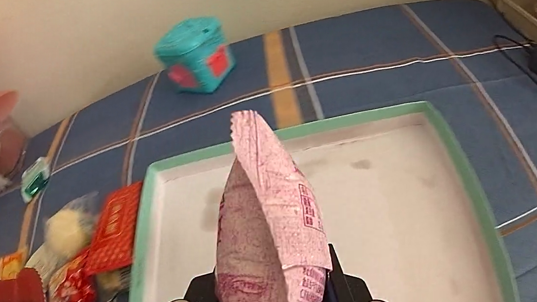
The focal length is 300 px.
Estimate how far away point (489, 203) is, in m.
0.212
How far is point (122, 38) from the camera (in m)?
0.448
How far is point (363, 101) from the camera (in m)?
0.307
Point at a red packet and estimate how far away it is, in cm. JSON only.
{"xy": [111, 252], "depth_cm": 24.4}
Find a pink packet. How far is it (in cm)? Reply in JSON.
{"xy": [272, 243], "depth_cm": 8.0}
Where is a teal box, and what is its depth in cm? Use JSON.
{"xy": [194, 52], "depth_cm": 33.8}
